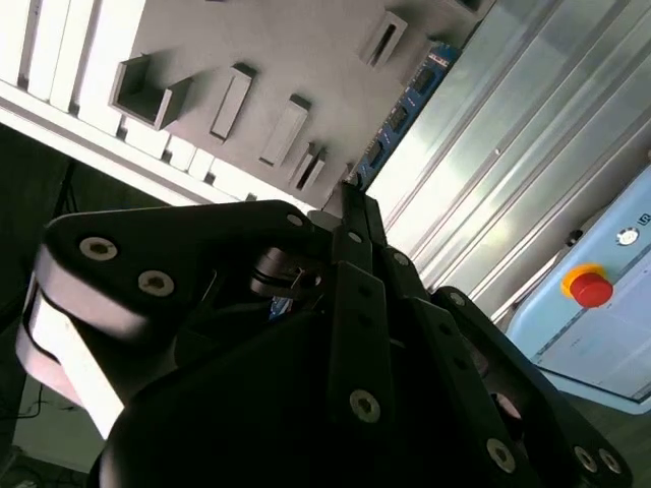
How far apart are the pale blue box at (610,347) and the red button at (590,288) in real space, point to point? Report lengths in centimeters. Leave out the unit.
12.0
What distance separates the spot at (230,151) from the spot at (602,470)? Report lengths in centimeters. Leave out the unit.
30.6
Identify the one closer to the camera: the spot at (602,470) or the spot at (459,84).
spot at (602,470)
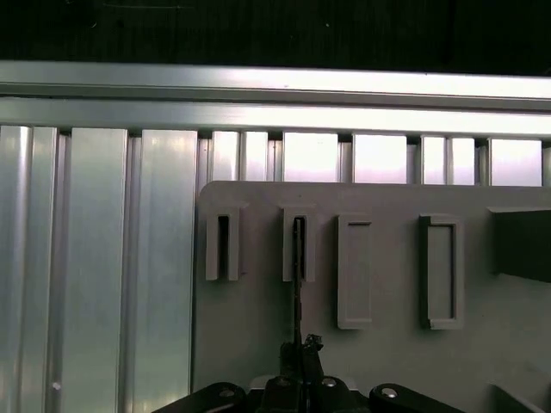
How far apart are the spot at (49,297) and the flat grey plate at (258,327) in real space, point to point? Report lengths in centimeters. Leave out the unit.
11.7
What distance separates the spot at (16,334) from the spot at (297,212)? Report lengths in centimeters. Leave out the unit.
16.9
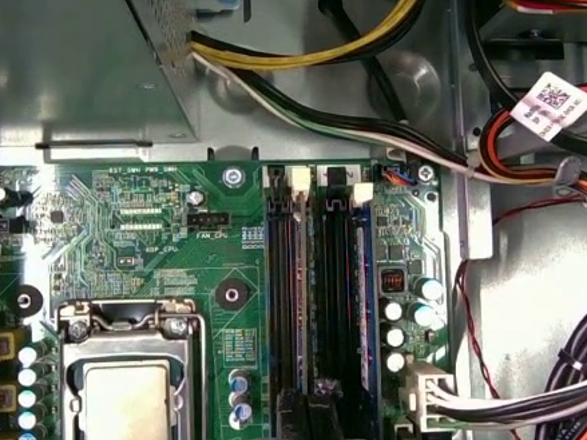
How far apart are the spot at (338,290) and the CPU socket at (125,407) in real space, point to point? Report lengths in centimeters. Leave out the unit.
8.6
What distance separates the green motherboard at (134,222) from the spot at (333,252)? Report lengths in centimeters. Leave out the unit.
7.4
